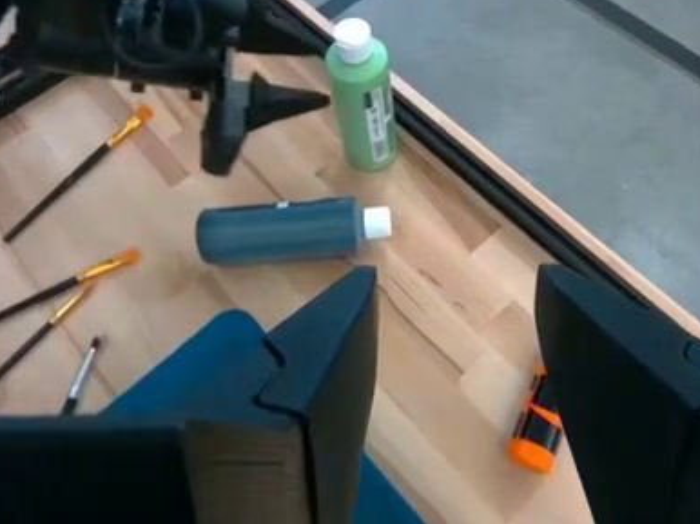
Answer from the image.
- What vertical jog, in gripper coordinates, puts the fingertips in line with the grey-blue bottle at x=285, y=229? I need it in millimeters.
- Down: 145 mm
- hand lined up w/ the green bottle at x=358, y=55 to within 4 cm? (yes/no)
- No
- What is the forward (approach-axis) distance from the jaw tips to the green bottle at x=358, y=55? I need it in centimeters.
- 36.3 cm
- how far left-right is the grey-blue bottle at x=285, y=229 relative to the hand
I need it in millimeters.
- Left: 118 mm
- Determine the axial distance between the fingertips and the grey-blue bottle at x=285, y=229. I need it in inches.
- 13.9 in
